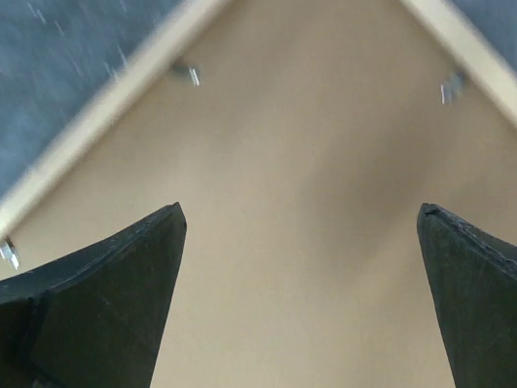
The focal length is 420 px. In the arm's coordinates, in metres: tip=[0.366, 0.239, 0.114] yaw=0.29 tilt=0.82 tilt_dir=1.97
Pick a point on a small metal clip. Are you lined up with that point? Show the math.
Small metal clip: at (7, 248)
Spot straight below the gripper: (322, 181)
Gap right in the picture: about -0.208 m
Gap up in the picture: about -0.046 m
Picture right, in the arm's axes = (cos(yaw), sin(yaw)) = (cos(0.29), sin(0.29)) = (0.958, 0.286)
Picture up, in the arm's axes = (-sin(yaw), cos(yaw)) = (-0.286, 0.958)
Move = gap right * picture right + gap up * picture up = -0.208 * (0.958, 0.286) + (-0.046) * (-0.286, 0.958) = (-0.186, -0.104) m
Goal = tip + move = (0.366, 0.239) + (-0.186, -0.104) = (0.180, 0.135) m
Length of the move = sqrt((-0.186)^2 + (-0.104)^2) = 0.213 m
Lined up (within 0.02 m)? 0.213 >= 0.02, so no
